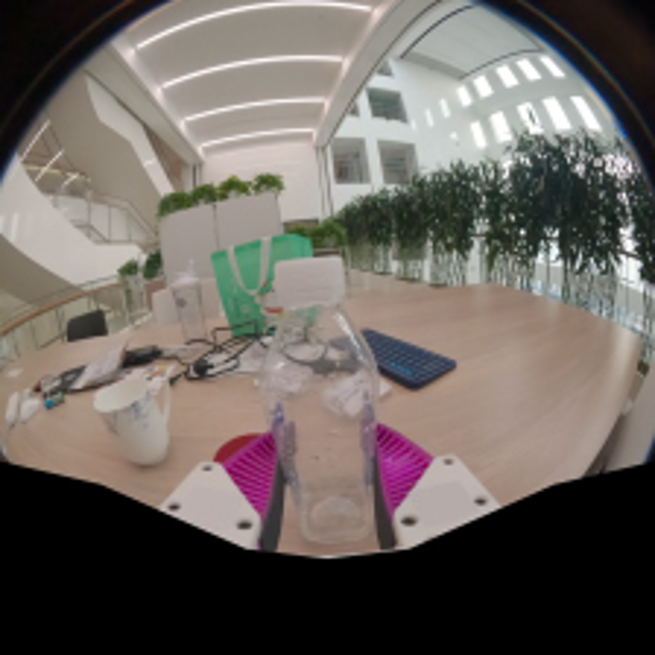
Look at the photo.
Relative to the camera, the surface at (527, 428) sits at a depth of 0.2 meters.
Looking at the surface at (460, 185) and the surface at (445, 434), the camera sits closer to the surface at (445, 434).
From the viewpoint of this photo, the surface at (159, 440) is 0.2 meters away.
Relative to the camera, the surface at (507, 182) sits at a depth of 1.7 meters.
